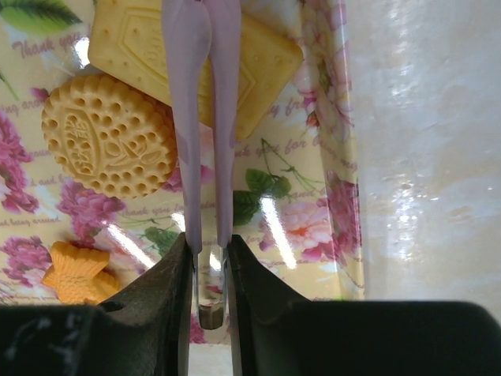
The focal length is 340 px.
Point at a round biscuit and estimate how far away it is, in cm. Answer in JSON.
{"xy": [104, 133], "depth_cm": 11.9}
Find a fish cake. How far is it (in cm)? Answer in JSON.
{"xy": [77, 273], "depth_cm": 18.4}
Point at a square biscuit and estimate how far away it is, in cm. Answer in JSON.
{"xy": [266, 56], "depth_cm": 9.3}
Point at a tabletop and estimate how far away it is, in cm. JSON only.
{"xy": [456, 158], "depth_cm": 11.6}
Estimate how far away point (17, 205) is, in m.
0.169
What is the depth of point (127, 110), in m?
0.109
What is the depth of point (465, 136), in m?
0.110
